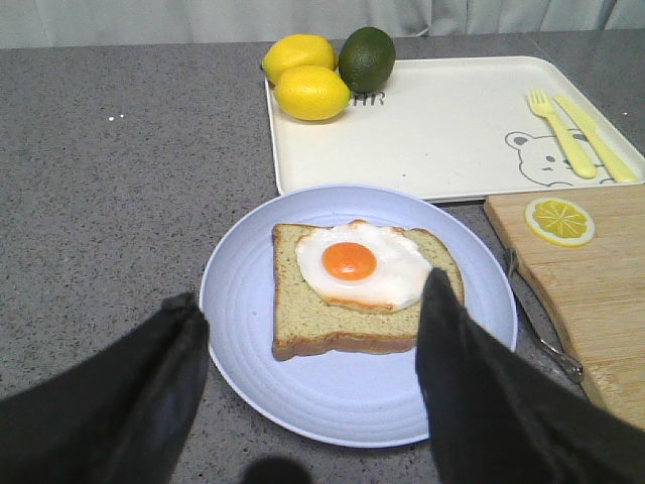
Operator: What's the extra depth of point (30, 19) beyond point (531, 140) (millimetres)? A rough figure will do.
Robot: 89 millimeters
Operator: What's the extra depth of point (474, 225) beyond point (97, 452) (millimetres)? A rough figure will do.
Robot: 380 millimeters
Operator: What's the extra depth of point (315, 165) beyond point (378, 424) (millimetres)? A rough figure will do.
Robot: 192 millimeters
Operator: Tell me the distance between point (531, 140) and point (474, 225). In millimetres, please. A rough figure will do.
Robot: 161 millimeters
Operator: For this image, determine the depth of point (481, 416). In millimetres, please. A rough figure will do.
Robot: 84 millimeters
